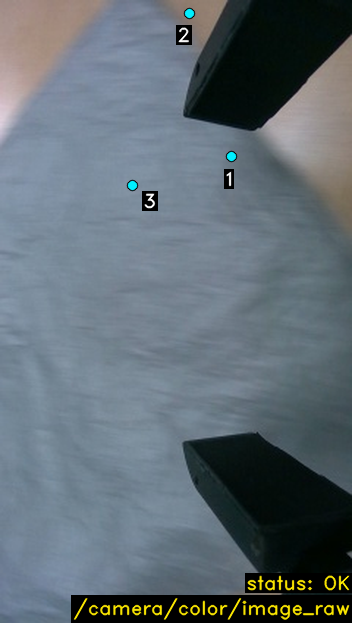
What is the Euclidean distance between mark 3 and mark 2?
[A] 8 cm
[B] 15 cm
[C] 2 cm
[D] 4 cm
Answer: A
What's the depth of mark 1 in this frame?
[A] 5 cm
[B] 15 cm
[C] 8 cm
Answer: B
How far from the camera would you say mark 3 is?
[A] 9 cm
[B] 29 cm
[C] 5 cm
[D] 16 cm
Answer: D
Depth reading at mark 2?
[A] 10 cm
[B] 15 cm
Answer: B
